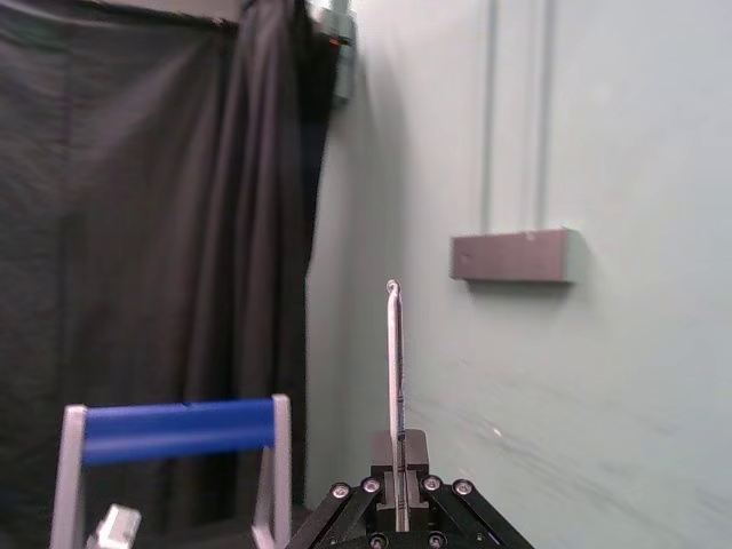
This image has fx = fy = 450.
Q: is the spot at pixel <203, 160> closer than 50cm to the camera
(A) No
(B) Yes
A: A
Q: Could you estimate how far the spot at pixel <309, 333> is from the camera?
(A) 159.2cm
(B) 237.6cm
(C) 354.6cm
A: A
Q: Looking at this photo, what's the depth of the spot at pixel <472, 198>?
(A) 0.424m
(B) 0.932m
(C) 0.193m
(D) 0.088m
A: B
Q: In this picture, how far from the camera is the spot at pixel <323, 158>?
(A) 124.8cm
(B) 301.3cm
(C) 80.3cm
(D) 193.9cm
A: A
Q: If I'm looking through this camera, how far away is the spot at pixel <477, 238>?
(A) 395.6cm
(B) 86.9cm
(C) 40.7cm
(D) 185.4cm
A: B
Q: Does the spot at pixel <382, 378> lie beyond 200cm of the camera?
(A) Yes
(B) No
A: B
